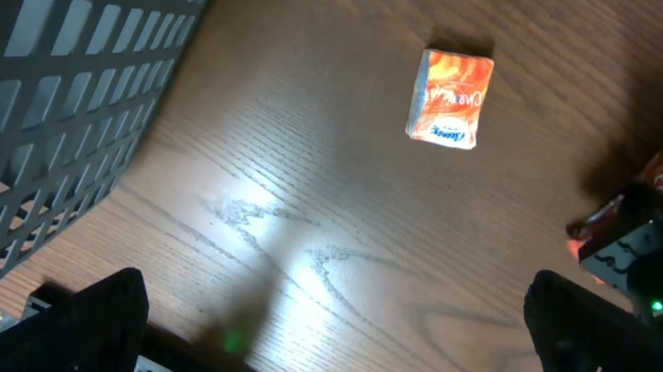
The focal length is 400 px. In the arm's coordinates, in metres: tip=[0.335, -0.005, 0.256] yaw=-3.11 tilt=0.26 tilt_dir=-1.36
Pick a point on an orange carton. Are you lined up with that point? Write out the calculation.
Orange carton: pixel (451, 97)
Spot straight below the gripper: (345, 128)
Offset right in the picture ≈ 0.083 m
Offset up in the picture ≈ 0.031 m
Picture right, in the arm's axes = (cos(yaw), sin(yaw)) = (cos(-3.11), sin(-3.11)) = (-1.000, -0.032)
Picture up, in the arm's axes = (-sin(yaw), cos(yaw)) = (0.032, -1.000)
Move = offset right × picture right + offset up × picture up = 0.083 × (-1.000, -0.032) + 0.031 × (0.032, -1.000) = (-0.082, -0.034) m
Target = tip + move = (0.335, -0.005) + (-0.082, -0.034) = (0.253, -0.039) m
Length of the move = √((-0.082)² + (-0.034)²) = 0.089 m
Lined up (within 0.02 m)? 0.089 ≥ 0.02, so no
